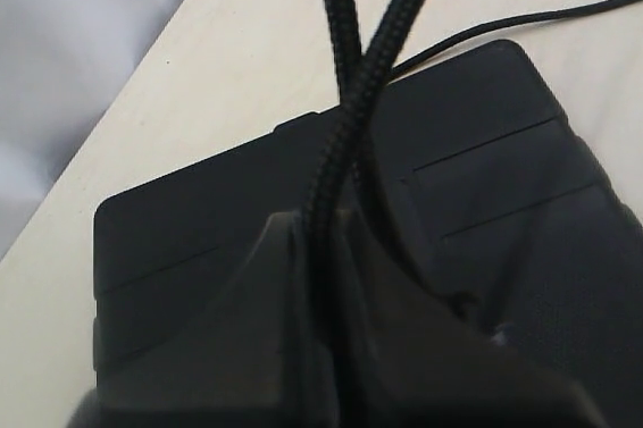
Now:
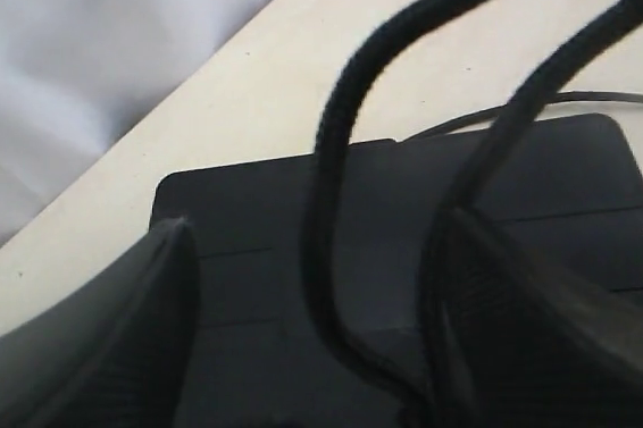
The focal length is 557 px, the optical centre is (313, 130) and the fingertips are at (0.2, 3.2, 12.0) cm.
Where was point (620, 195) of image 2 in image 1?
[530, 113]
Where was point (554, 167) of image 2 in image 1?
[466, 101]
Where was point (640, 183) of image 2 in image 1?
[548, 97]
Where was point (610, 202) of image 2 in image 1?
[523, 122]
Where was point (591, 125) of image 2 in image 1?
[494, 53]
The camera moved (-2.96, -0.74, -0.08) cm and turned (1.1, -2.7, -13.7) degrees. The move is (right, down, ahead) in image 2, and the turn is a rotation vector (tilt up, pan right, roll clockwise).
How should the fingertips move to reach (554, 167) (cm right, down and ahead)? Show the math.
Same point in image 1: (466, 101)
Lens distortion: small
With the camera's turn undone = (466, 101) rotated by (-1.1, 2.7, 13.7) degrees = (496, 152)
Parallax in x = 496 − 554 = -58 px
Pixels from centre = 496 − 313 = 183 px
Depth = (focal length × move right − pixels from centre × move ahead) ÷ parallax = (557 × (-2.96) − 183 × (-0.08)) ÷ (-58) = (-1648.72 − (-14.64)) ÷ (-58) = -1634.08 ÷ (-58) = 28.2 cm
Right of the camera = (x − centre x) × depth ÷ focal length = (554 − 313) × 28.2 ÷ 557 = 12.2 cm
Down from the camera = (y − centre y) × depth ÷ focal length = (167 − 130) × 28.2 ÷ 557 = 1.9 cm
Offset = (right, down, depth) − fingertips = (12.2, 1.9, 28.2) − (0.2, 3.2, 12.0) = (12.0, -1.3, 16.2) cm
Between the fingers? no
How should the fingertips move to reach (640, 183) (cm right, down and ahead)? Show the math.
Same point in image 1: (548, 97)
Lens distortion: small
With the camera's turn undone = (548, 97) rotated by (-1.1, 2.7, 13.7) degrees = (579, 168)
Parallax in x = 579 − 640 = -61 px
Pixels from centre = 579 − 313 = 266 px
Depth = (focal length × move right − pixels from centre × move ahead) ÷ parallax = (557 × (-2.96) − 266 × (-0.08)) ÷ (-61) = (-1648.72 − (-21.28)) ÷ (-61) = -1627.44 ÷ (-61) = 26.7 cm
Right of the camera ≈ 15.4 cm
Down from the camera ≈ 2.5 cm
Offset = (right, down, depth) − fingertips = (15.4, 2.5, 26.7) − (0.2, 3.2, 12.0) = (15.2, -0.7, 14.7) cm
Between the fingers? no
